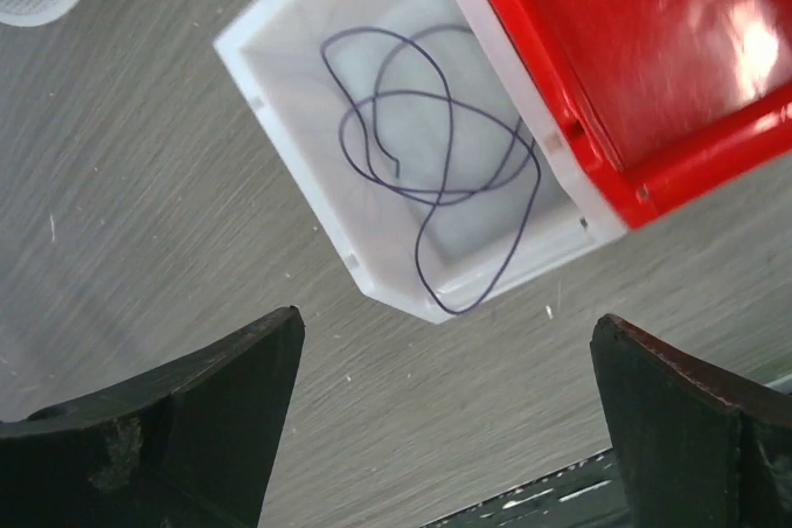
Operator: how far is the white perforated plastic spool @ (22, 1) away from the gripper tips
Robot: About 0.436 m.
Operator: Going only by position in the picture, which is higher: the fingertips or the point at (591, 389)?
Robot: The fingertips.
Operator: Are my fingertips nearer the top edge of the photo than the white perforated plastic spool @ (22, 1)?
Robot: No.
